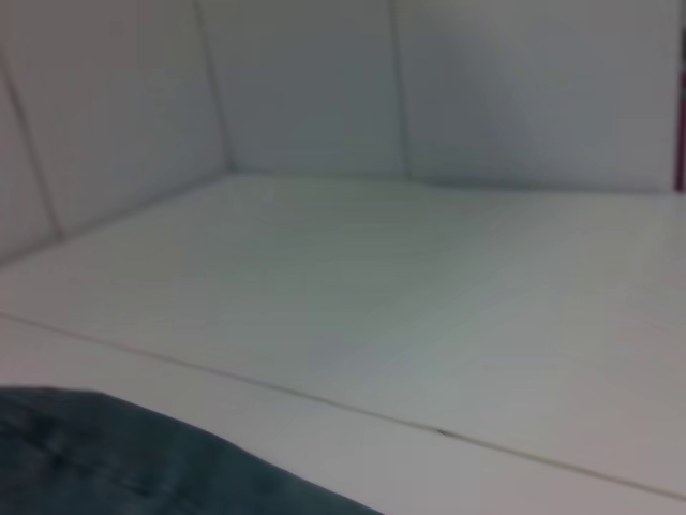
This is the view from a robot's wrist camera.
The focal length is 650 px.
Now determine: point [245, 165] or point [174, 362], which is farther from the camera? The farther one is point [245, 165].
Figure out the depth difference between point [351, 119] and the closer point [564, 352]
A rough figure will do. by 0.54 m
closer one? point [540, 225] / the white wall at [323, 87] Point [540, 225] is the nearer one.
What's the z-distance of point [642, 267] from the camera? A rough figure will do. Depth: 0.67 m.
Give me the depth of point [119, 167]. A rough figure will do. Point [119, 167] sits about 1.03 m away.
